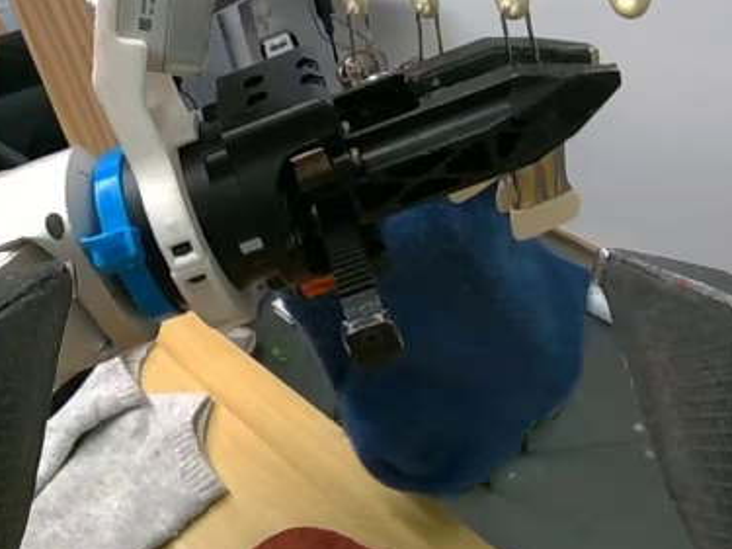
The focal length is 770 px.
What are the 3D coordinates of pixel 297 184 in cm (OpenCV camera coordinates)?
(-1.8, -2.3, 19.7)

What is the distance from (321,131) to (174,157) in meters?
0.040

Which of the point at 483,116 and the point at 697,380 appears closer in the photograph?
the point at 697,380

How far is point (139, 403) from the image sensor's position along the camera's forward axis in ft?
1.395

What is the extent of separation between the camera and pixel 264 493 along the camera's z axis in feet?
1.259

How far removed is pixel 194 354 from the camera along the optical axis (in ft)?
1.519

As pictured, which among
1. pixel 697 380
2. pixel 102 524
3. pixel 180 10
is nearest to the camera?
pixel 697 380

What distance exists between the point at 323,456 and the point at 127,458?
0.103m

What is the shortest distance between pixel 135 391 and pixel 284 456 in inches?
3.78

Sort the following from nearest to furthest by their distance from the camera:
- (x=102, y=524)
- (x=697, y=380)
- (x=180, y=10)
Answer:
1. (x=697, y=380)
2. (x=180, y=10)
3. (x=102, y=524)

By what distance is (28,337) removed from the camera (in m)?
0.087

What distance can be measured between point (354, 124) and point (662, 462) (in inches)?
5.18

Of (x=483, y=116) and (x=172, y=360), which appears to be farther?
(x=172, y=360)

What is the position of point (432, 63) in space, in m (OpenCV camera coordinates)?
(0.018, -0.059, 0.213)

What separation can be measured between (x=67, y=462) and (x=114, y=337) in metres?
0.223

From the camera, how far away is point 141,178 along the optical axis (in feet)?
0.642

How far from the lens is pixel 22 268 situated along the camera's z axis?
7.64 inches

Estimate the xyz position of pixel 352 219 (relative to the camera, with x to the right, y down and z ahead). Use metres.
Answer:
(-0.004, -0.015, 0.202)

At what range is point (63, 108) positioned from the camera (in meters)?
0.420

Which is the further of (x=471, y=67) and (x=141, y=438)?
(x=141, y=438)

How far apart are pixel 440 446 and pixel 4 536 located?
26.8 cm

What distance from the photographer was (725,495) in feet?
0.281

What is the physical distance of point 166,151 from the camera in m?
0.195
